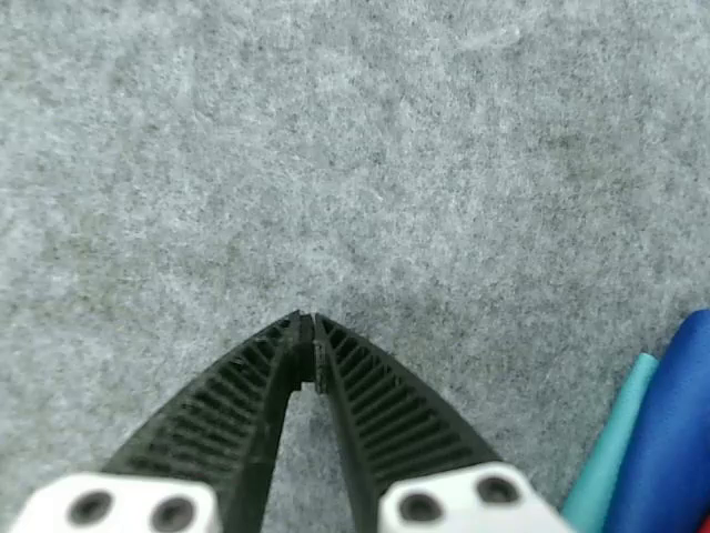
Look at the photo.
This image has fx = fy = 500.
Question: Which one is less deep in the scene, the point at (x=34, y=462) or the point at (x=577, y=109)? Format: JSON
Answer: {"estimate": "point at (x=34, y=462)"}

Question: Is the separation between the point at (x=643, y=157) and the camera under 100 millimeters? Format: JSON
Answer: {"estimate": false}

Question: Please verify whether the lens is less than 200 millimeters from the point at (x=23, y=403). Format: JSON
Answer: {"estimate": true}

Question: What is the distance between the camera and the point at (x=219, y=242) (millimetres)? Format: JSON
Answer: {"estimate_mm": 138}

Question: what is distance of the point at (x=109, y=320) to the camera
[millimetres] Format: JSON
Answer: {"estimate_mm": 134}

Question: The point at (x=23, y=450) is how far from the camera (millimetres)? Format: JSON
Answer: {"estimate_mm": 129}

